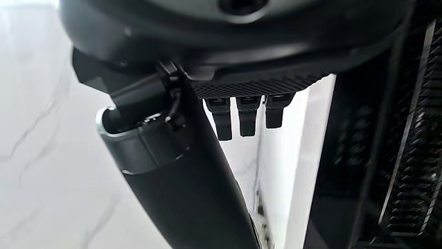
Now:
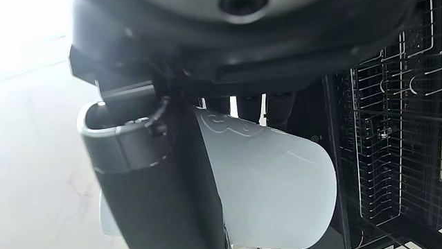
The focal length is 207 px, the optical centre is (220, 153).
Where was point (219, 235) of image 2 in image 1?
on the gripper
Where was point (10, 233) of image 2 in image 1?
[72, 134]
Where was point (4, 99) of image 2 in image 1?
hidden
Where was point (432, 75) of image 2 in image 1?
out of view
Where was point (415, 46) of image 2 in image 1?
out of view
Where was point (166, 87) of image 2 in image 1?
on the gripper
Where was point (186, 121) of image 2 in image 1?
on the gripper
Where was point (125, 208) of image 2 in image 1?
on the gripper
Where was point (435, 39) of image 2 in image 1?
out of view
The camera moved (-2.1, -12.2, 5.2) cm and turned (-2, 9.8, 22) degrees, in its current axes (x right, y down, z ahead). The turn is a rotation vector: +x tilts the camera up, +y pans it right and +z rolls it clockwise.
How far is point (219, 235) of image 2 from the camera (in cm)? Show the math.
Match in image 1: it moves with the camera, so can't triangulate
Depth ≈ 8.0 cm
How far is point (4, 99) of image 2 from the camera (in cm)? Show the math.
Match in image 1: hidden, so can't triangulate
Depth ≈ 65.5 cm
